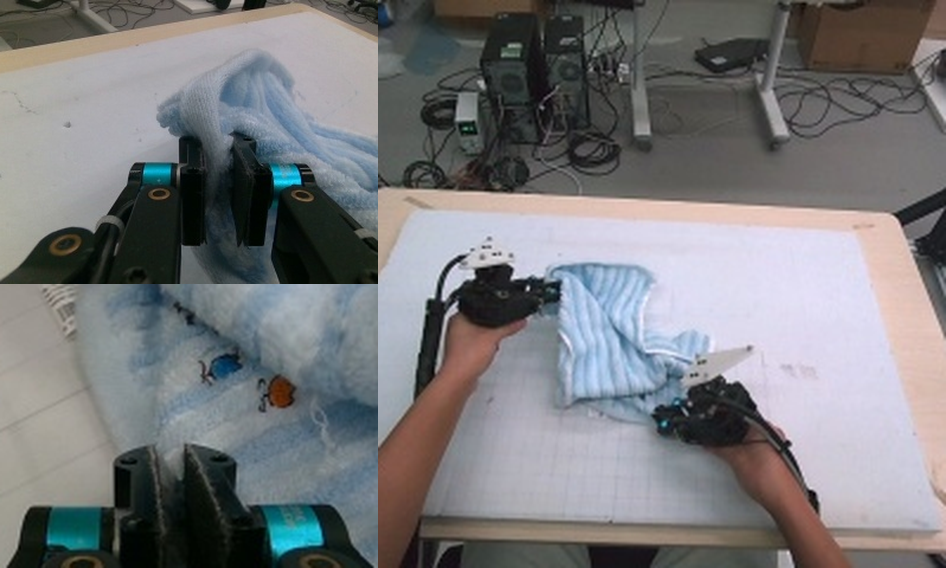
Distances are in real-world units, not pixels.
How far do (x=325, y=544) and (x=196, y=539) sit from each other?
22 millimetres

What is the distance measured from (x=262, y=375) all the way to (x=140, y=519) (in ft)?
0.227

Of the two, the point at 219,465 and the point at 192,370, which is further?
the point at 192,370

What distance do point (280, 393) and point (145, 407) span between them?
34 mm

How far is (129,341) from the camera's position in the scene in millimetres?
145

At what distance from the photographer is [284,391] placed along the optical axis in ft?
0.432

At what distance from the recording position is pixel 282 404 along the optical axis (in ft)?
0.398

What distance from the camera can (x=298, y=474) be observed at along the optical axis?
0.345 feet

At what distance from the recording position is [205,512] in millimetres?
86

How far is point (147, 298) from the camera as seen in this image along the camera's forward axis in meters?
0.154

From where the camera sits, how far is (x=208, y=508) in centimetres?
8.4

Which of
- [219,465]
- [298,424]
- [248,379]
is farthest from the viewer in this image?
[248,379]

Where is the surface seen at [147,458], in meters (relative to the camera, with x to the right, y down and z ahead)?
(-0.008, 0.007, 0.096)

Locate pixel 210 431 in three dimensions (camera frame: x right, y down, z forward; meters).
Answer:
(0.004, 0.001, 0.113)

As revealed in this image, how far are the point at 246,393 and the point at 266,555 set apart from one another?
55 millimetres

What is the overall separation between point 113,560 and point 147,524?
0.011 metres

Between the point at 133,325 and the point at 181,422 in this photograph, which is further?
the point at 133,325

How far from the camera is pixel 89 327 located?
14.8cm

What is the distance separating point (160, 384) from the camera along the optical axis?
13.6 centimetres

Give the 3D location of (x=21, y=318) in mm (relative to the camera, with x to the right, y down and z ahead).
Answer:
(-54, -34, 154)

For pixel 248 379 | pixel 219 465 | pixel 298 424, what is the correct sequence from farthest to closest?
pixel 248 379 > pixel 298 424 > pixel 219 465

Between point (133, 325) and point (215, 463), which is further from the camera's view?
point (133, 325)

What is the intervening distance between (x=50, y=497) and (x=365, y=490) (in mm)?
73
